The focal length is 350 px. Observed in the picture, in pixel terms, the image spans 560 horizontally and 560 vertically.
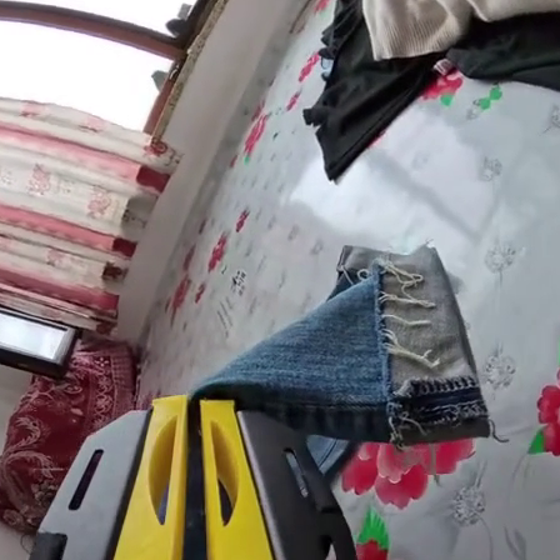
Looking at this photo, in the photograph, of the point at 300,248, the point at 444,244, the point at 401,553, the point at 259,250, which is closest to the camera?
the point at 401,553

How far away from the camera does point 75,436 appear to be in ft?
4.194

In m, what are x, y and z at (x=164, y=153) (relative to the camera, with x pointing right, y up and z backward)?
(-0.540, 0.673, -1.747)

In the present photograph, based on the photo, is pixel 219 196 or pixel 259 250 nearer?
pixel 259 250

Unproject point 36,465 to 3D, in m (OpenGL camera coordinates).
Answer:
(-0.991, -0.711, -1.052)

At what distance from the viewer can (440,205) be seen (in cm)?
47.1

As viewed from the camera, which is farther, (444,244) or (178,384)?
(178,384)

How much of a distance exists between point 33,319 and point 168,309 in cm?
106.2

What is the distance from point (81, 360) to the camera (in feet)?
5.761

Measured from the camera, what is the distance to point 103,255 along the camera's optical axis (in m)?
1.783

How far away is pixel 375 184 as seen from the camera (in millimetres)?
626

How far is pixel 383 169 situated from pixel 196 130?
1.445m

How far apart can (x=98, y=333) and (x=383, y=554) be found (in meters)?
1.973

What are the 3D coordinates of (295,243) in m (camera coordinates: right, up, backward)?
(0.035, 0.082, -0.806)

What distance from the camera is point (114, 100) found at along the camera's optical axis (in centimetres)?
173.4

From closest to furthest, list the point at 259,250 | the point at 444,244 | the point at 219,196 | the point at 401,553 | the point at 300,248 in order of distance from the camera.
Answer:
the point at 401,553 < the point at 444,244 < the point at 300,248 < the point at 259,250 < the point at 219,196

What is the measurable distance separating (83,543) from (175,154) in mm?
1916

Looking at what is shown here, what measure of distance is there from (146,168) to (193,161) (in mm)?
241

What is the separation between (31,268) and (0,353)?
1.680 feet

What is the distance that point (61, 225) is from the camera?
65.56 inches

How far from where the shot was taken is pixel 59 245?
1.682 metres

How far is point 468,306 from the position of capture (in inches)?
14.58

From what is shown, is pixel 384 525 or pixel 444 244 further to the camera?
pixel 444 244
